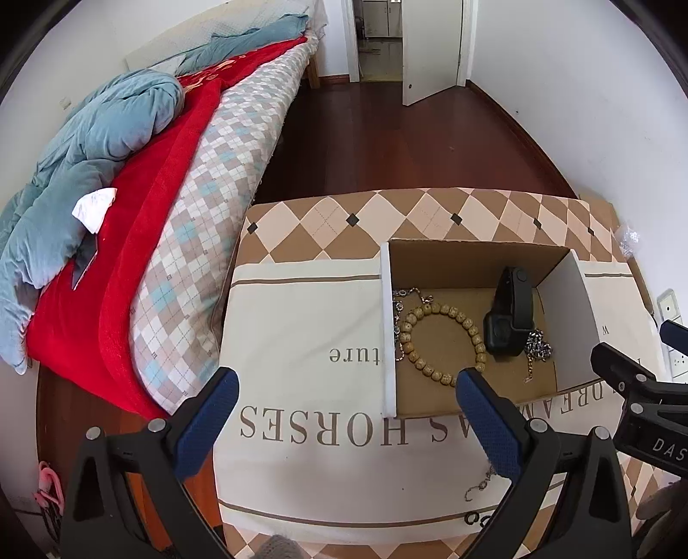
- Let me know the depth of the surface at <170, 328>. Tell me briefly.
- About 241 mm.
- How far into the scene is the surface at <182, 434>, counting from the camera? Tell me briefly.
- That's 61 mm.
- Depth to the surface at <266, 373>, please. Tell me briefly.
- Approximately 221 mm.
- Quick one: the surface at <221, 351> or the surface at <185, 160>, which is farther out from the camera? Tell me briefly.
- The surface at <185, 160> is deeper.
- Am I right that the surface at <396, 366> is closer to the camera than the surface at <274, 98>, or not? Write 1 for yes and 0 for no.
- 1
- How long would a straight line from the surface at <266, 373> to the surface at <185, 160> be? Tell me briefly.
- ~374 mm
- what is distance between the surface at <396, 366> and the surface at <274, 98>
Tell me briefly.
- Best guess: 701 mm.
